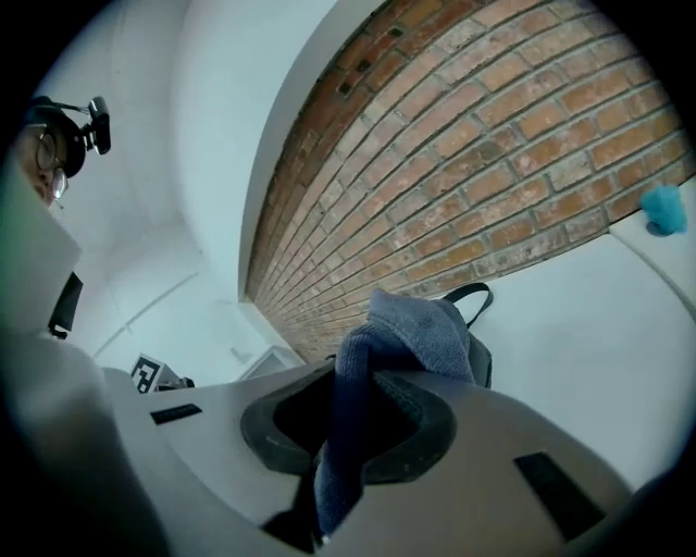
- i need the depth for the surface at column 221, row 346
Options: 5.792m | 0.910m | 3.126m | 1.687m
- 1.687m
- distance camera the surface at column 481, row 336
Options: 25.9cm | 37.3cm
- 25.9cm
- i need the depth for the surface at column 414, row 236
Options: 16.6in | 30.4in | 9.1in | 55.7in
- 16.6in
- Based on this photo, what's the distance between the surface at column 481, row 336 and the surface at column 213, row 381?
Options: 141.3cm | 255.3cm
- 255.3cm
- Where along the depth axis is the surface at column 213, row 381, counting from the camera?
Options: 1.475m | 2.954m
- 1.475m
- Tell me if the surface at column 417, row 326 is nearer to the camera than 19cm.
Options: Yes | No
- Yes
